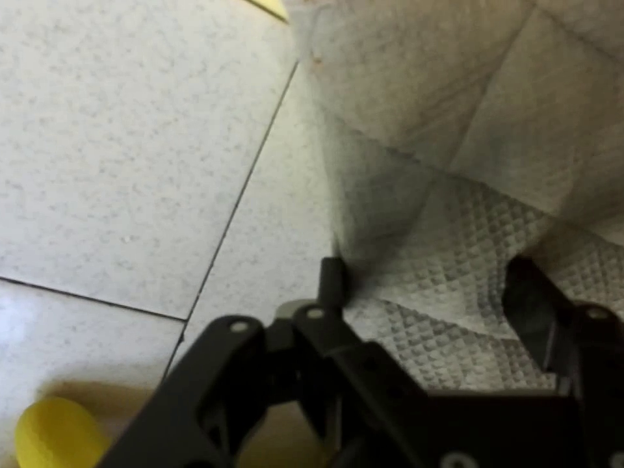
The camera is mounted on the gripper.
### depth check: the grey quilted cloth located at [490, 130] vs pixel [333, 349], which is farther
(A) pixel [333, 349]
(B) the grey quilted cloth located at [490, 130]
B

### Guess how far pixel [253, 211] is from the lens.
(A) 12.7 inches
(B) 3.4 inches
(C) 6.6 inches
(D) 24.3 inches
C

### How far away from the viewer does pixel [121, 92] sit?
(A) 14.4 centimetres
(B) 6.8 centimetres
A

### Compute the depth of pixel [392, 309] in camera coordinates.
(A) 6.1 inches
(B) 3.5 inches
A

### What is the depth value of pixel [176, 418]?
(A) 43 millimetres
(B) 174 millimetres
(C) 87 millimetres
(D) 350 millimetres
C

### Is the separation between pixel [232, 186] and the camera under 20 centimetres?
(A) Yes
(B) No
A

